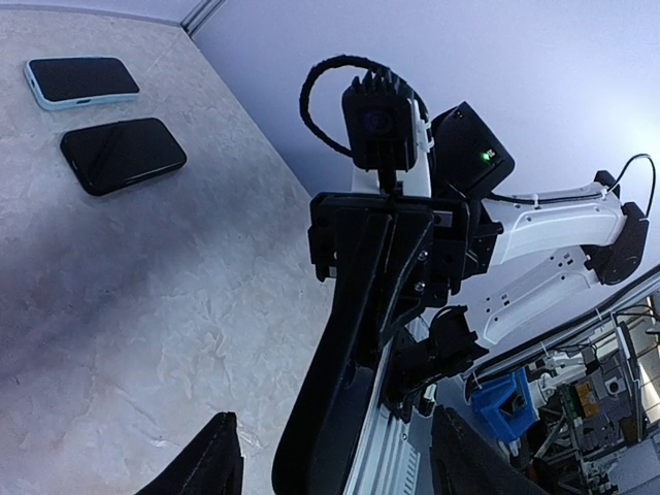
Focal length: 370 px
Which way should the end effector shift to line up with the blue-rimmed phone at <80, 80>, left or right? left
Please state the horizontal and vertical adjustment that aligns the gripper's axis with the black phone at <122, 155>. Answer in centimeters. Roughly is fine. left 21, up 3
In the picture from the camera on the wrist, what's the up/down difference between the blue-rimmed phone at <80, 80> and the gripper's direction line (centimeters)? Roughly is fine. up 12
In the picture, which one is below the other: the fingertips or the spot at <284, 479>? the spot at <284, 479>
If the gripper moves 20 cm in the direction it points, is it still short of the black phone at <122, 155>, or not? yep
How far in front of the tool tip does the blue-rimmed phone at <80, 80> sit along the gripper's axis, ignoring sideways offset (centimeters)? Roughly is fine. 30
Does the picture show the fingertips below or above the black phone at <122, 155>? below
